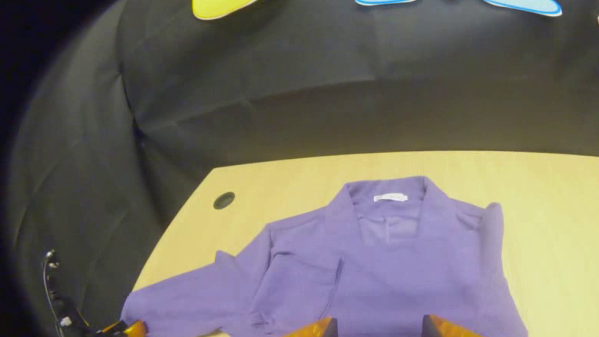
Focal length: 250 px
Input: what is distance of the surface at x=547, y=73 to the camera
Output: Close to 25.3 cm.
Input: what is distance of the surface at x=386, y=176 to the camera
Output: Close to 43.7 cm.
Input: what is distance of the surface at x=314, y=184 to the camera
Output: Close to 48.3 cm.
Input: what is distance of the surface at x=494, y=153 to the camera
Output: Close to 40.2 cm.
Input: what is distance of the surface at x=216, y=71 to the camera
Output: Close to 53.5 cm.
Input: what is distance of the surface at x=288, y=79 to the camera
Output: Close to 48.2 cm.
